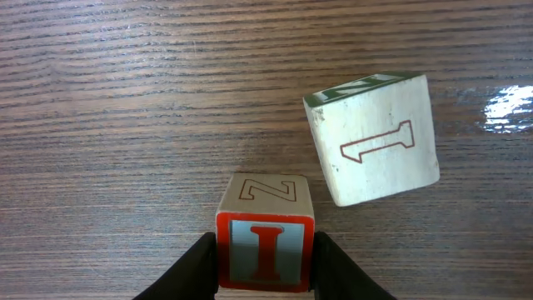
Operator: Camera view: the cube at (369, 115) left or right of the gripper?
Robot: Confirmed: right.
